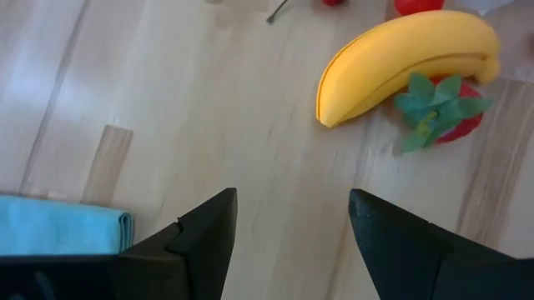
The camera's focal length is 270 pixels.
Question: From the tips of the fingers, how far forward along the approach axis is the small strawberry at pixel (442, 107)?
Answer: 3 centimetres.

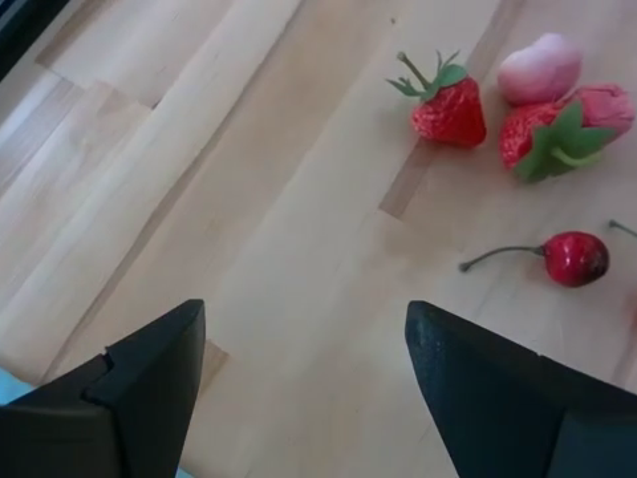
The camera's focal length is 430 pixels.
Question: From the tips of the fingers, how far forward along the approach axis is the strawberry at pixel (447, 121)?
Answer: 10 centimetres.

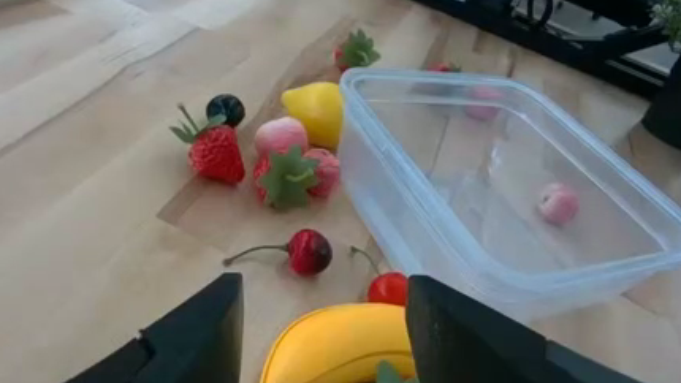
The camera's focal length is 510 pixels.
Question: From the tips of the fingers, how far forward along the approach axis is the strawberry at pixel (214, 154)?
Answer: 17 centimetres.

